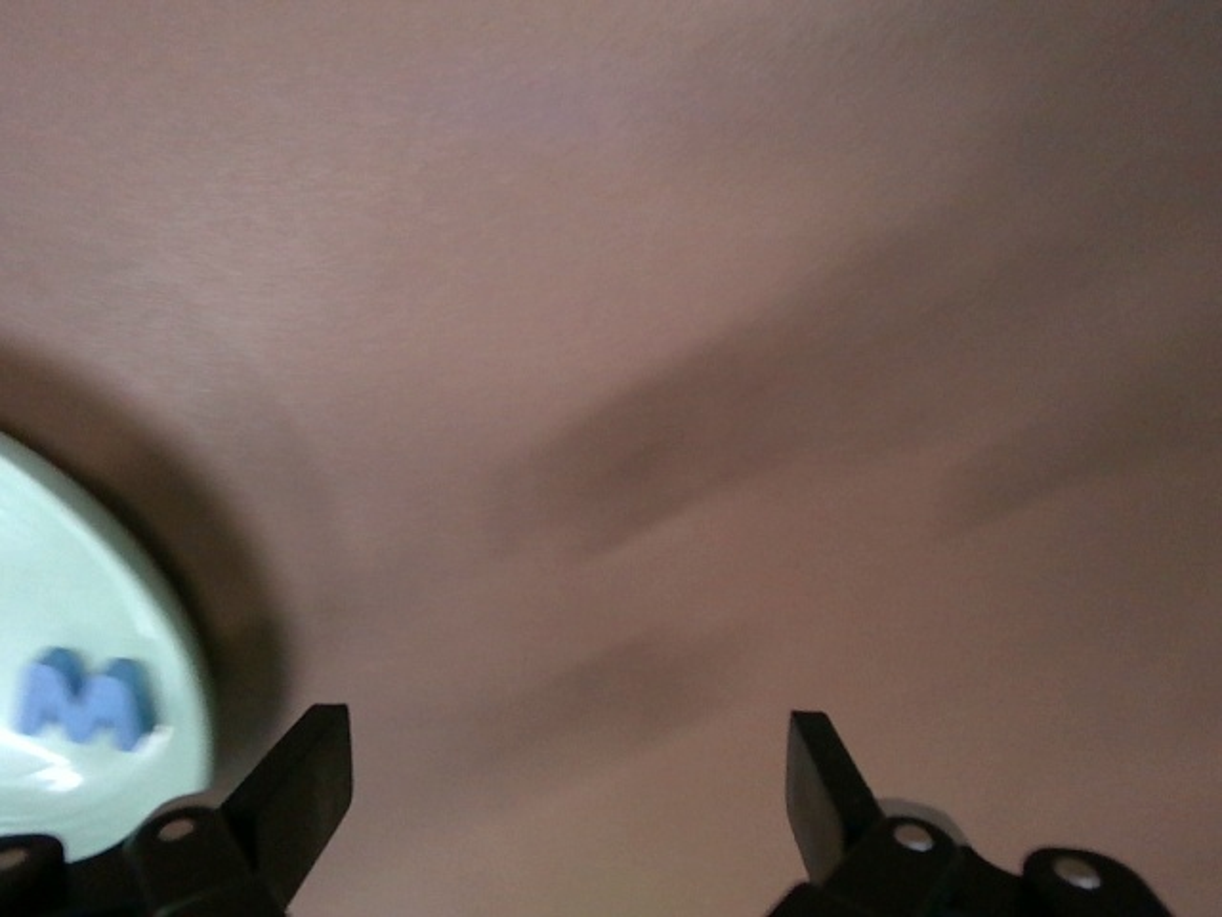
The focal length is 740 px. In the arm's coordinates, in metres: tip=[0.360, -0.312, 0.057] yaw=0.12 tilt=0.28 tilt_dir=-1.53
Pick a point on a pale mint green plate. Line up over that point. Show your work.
Pale mint green plate: at (83, 591)
Spot straight below the gripper: (587, 592)
Error right in the image ≈ -0.154 m
Error up in the image ≈ 0.004 m
Image right, in the arm's axes = (cos(yaw), sin(yaw)) = (cos(0.12), sin(0.12)) = (0.993, 0.120)
Image up, in the arm's axes = (-sin(yaw), cos(yaw)) = (-0.120, 0.993)
Move = error right · image right + error up · image up = -0.154 · (0.993, 0.120) + 0.004 · (-0.120, 0.993) = (-0.153, -0.015) m
Target = tip + move = (0.360, -0.312) + (-0.153, -0.015) = (0.207, -0.327) m
Length of the move = √((-0.153)² + (-0.015)²) = 0.154 m
Lined up already (within 0.02 m)? 0.154 ≥ 0.02, so no
